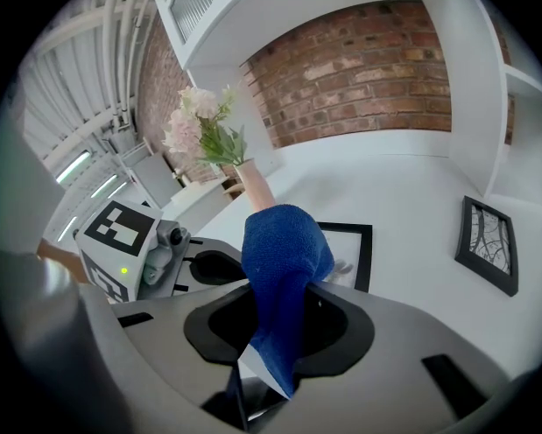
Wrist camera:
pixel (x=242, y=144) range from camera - 23 cm
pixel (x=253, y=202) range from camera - 30 cm
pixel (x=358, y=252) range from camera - 14 cm
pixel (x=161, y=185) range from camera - 174 cm
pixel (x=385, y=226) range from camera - 16 cm
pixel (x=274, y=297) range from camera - 8 cm
